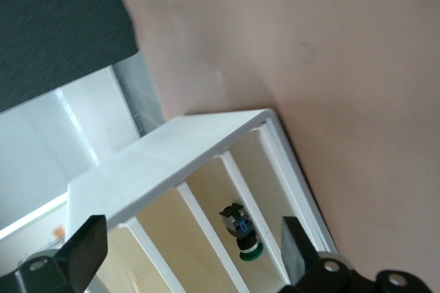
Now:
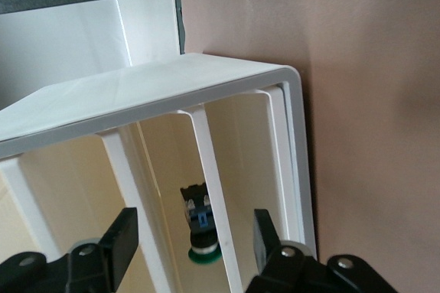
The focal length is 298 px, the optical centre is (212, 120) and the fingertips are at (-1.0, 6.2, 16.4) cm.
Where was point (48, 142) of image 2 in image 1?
[152, 199]
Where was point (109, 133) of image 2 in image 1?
[180, 183]
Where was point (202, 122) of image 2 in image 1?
[229, 159]
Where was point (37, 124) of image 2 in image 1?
[134, 193]
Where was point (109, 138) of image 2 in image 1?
[181, 186]
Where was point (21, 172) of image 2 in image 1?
[140, 224]
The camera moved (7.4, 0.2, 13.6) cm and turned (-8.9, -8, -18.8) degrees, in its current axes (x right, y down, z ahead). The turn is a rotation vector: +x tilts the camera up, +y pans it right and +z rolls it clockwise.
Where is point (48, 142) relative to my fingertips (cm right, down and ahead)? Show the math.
Same point in image 1: (152, 199)
Lens distortion: small
Corrected for the turn = (152, 199) rotated by (8.9, 8, 18.8) degrees = (181, 135)
Shift in x = 181 - 48 = 133 px
Pixels from centre = 181 - 212 = -31 px
Depth = (focal length * move right - pixels from centre * move ahead) / shift = (298 * 7.4 - (-31) * 13.6) / 133 = (2205.2 - (-421.6)) / 133 = 2626.8 / 133 = 19.8 cm
Right of the camera = (x - centre x) * depth / focal length = (48 - 212) * 19.8 / 298 = -10.9 cm
Down from the camera = (y - centre y) * depth / focal length = (142 - 120) * 19.8 / 298 = 1.5 cm
From the fingertips = (right, down, depth) - fingertips = (-10.9, 1.5, 19.8) - (-1.0, 6.2, 16.4) = (-9.9, -4.7, 3.4) cm
Would closing now pinch that exact spot? no
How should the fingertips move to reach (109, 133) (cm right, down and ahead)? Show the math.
Same point in image 1: (180, 183)
Lens distortion: small
Corrected for the turn = (180, 183) rotated by (8.9, 8, 18.8) degrees = (211, 130)
Shift in x = 211 - 109 = 102 px
Pixels from centre = 211 - 212 = -1 px
Depth = (focal length * move right - pixels from centre * move ahead) / shift = (298 * 7.4 - (-1) * 13.6) / 102 = (2205.2 - (-13.6)) / 102 = 2218.8 / 102 = 21.8 cm
Right of the camera = (x - centre x) * depth / focal length = (109 - 212) * 21.8 / 298 = -7.5 cm
Down from the camera = (y - centre y) * depth / focal length = (133 - 120) * 21.8 / 298 = 1.0 cm
From the fingertips = (right, down, depth) - fingertips = (-7.5, 1.0, 21.8) - (-1.0, 6.2, 16.4) = (-6.5, -5.2, 5.4) cm
Would closing now pinch that exact spot? no
